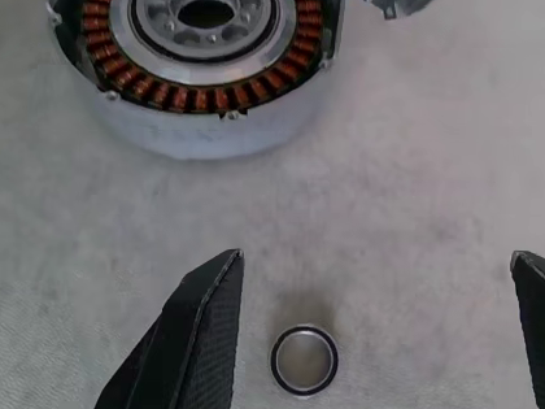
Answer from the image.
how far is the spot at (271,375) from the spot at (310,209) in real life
2.1 inches
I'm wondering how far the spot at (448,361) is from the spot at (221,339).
3.5 inches
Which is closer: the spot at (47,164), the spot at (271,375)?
the spot at (271,375)
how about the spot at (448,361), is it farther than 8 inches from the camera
no
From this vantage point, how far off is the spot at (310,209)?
6.5 inches
